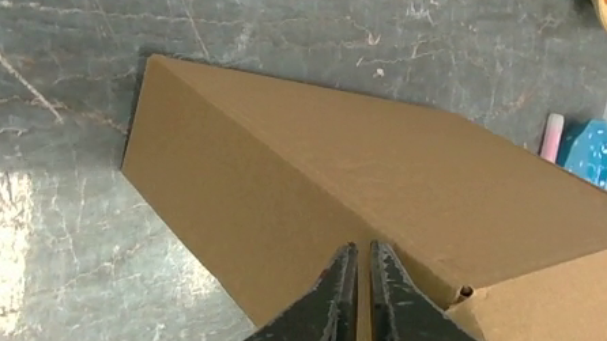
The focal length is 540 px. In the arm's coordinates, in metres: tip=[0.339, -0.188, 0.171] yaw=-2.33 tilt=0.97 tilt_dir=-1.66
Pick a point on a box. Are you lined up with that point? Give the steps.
Box: pixel (270, 171)
Spot straight below the gripper: (306, 223)
Offset right in the picture ≈ 0.007 m (measured parallel to the ground, though from here the point appears left of the landing spot)
Offset up in the picture ≈ 0.009 m
Picture right, in the arm's axes = (cos(yaw), sin(yaw)) = (cos(-2.33), sin(-2.33)) = (-0.688, -0.725)
Picture up, in the arm's axes = (-sin(yaw), cos(yaw)) = (0.725, -0.688)
Move = offset right · picture right + offset up · picture up = 0.007 · (-0.688, -0.725) + 0.009 · (0.725, -0.688) = (0.002, -0.011) m
Goal = tip + move = (0.339, -0.188) + (0.002, -0.011) = (0.341, -0.199) m
Length of the move = √(0.002² + (-0.011)²) = 0.011 m
Lined up (within 0.02 m)? 0.011 < 0.02, so yes
